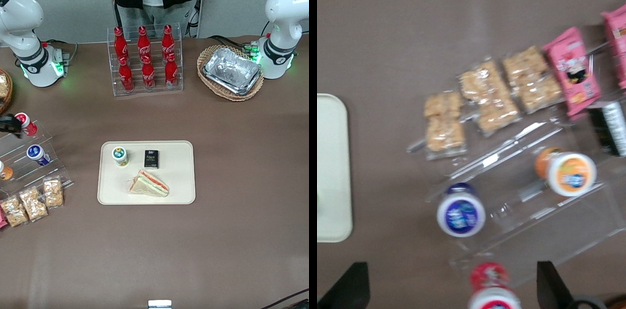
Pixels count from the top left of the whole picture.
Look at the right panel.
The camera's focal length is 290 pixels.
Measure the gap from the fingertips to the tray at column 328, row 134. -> ~44.2 cm.
